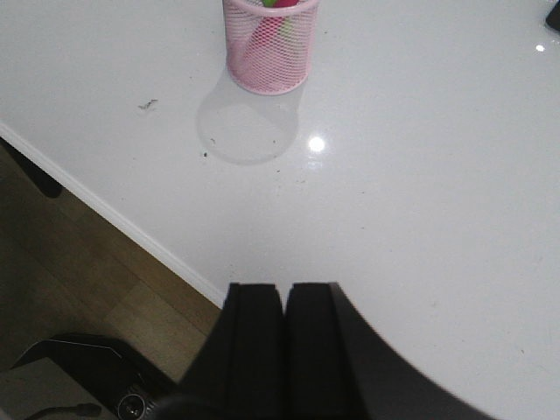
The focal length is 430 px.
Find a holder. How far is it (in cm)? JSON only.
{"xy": [269, 47], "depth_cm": 35.2}
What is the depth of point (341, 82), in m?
0.416
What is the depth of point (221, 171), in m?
0.370
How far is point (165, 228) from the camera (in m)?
0.346
